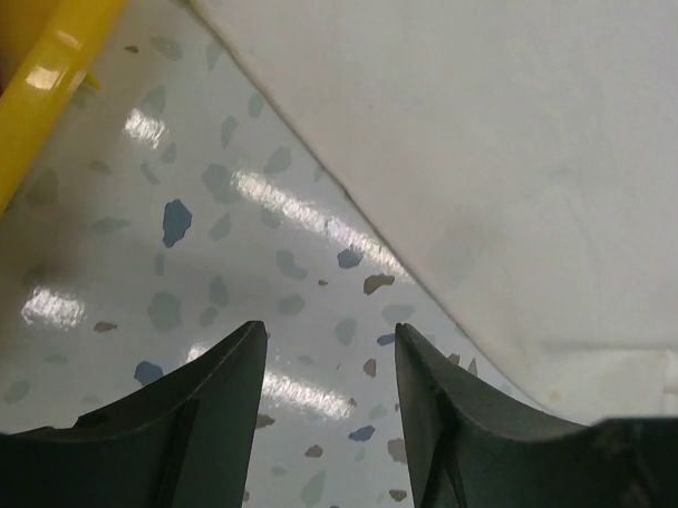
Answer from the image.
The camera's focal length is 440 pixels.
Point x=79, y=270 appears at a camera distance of 19 centimetres.
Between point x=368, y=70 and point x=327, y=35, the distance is 3 centimetres.
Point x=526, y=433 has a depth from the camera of 6 centimetres.
